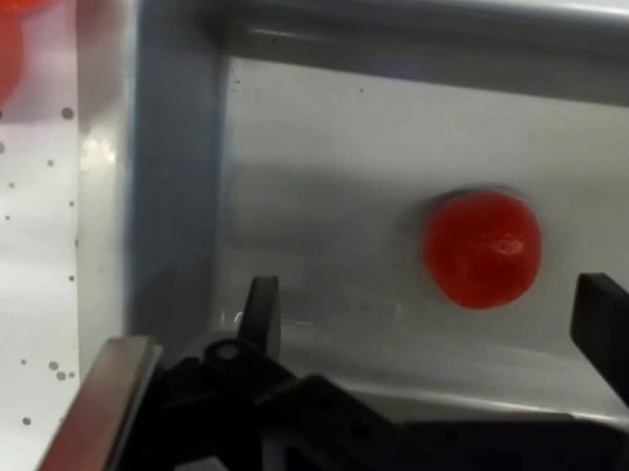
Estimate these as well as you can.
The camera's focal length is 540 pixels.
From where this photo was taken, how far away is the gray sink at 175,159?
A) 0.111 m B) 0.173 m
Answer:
B
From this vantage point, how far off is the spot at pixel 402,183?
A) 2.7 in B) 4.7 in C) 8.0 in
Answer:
C
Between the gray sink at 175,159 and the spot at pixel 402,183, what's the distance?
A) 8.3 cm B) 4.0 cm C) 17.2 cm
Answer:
A
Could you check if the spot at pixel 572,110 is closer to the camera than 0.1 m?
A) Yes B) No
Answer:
B
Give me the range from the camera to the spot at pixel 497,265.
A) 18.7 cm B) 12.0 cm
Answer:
A
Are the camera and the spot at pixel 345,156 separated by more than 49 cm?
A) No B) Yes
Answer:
A
